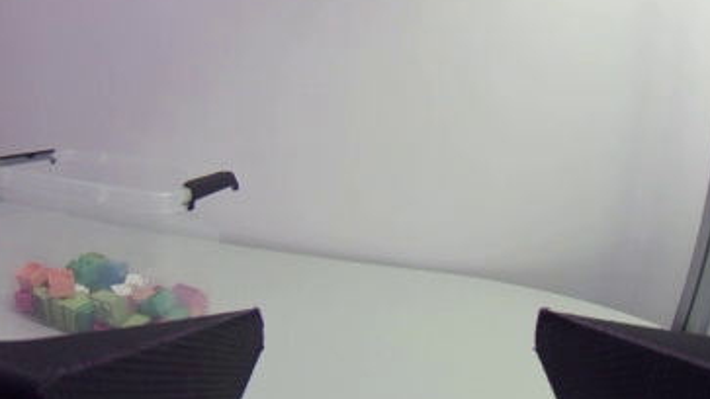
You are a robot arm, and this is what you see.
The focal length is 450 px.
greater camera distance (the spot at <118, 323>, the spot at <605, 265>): spot at <605, 265>
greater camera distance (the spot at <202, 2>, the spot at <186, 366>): spot at <202, 2>
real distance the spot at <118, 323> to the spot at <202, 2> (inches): 24.2
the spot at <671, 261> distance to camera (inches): 30.8
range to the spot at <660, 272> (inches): 31.1
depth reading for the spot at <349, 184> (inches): 31.5
